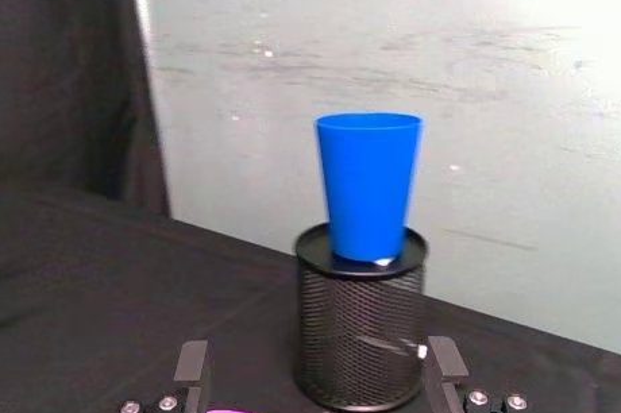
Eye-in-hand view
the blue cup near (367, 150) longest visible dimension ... 9.6 cm.
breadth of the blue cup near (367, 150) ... 4.9 cm.
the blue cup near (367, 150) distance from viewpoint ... 29.1 cm.
